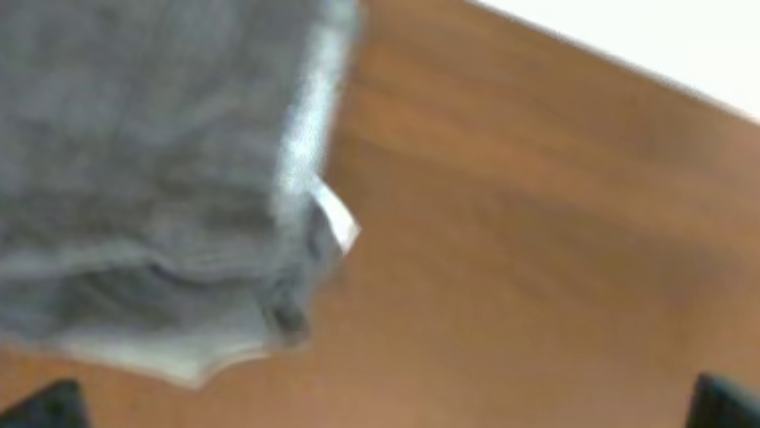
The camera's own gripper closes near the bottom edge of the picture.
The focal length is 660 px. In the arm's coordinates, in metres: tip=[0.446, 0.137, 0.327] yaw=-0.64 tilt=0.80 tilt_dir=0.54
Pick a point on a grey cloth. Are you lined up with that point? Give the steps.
Grey cloth: at (49, 160)
Going straight down, the gripper lands at: (194, 368)
Offset right in the image ≈ -0.086 m
Offset up in the image ≈ 0.107 m
Image right, in the arm's axes = (cos(yaw), sin(yaw)) = (cos(-0.64), sin(-0.64)) = (0.802, -0.597)
Image up, in the arm's axes = (-sin(yaw), cos(yaw)) = (0.597, 0.802)
Move = offset right * image right + offset up * image up = -0.086 * (0.802, -0.597) + 0.107 * (0.597, 0.802) = (-0.005, 0.137) m
Goal = tip + move = (0.446, 0.137) + (-0.005, 0.137) = (0.441, 0.274) m
Length of the move = sqrt((-0.005)^2 + 0.137^2) = 0.137 m
Lined up (within 0.02 m)? 0.137 >= 0.02, so no
